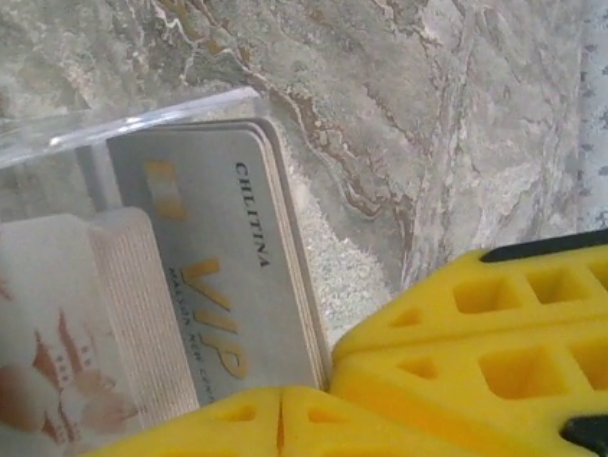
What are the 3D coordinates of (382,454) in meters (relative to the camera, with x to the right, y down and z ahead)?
(0.010, 0.028, 0.071)

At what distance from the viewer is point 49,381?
0.286 ft

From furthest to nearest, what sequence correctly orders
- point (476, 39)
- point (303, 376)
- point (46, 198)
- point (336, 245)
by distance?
1. point (476, 39)
2. point (336, 245)
3. point (46, 198)
4. point (303, 376)

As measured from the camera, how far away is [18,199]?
13.2 centimetres

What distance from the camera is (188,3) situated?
0.17 metres

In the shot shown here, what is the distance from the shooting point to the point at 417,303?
10.3cm

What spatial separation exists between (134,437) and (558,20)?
557mm

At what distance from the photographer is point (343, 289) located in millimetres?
259

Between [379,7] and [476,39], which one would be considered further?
[476,39]

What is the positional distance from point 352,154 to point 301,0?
7.1cm

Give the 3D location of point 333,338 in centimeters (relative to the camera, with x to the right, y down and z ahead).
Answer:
(1.3, 4.8, 25.4)

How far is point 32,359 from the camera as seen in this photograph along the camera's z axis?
86 millimetres

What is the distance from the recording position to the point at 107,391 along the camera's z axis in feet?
0.29

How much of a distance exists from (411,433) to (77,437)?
54 millimetres

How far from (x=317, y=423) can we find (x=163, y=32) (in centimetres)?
13.2

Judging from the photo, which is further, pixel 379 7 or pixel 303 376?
pixel 379 7

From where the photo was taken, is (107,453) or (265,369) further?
(265,369)

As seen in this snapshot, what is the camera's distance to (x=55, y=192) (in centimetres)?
14.0

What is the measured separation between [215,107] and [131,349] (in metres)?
0.11

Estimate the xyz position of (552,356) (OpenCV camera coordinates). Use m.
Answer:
(0.037, 0.019, 0.086)

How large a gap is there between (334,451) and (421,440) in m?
0.01

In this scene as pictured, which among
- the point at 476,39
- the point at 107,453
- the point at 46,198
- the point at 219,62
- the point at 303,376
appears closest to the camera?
the point at 107,453

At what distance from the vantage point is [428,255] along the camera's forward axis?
0.33 meters
